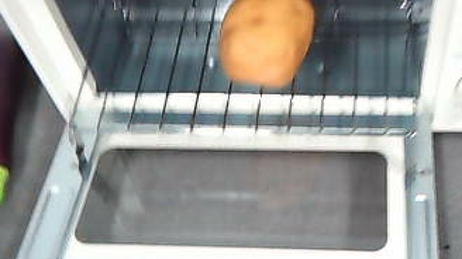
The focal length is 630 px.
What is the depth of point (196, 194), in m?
0.52
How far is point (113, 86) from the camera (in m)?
0.49
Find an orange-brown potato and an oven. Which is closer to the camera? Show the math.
Orange-brown potato: pixel (268, 24), depth: about 42.2 cm
Oven: pixel (286, 196), depth: about 51.1 cm
Comparison: 42.2 < 51.1
Answer: orange-brown potato
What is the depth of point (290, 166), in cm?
52.6
